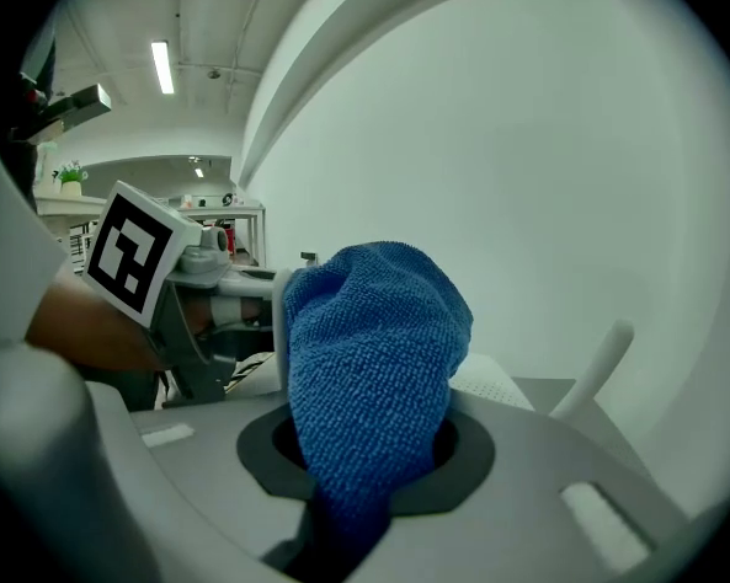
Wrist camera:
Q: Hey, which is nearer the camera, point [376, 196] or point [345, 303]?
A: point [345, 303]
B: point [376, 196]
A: A
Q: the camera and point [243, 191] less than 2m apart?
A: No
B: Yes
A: A
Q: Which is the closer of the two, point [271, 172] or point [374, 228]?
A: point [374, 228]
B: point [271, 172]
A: A
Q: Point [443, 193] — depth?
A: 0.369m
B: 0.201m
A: A
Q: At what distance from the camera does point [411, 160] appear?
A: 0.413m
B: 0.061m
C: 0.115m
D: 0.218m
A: A
